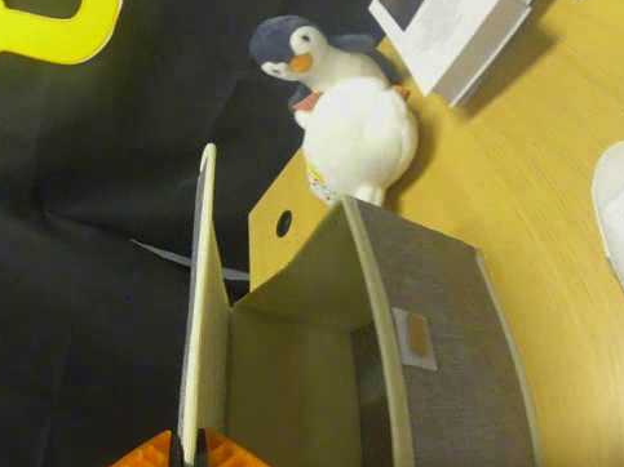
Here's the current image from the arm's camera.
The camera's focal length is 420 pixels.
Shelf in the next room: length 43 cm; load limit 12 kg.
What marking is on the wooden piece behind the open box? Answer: It has a dark round spot that looks like a hole.
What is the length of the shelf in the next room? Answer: 43 cm
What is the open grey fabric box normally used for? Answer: It is used for storing and organizing things.
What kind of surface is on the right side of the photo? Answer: A light wooden surface
Tell me the distance between the camera and the tabletop located at (x=536, y=161). Roughly is fine. Answer: 361 mm
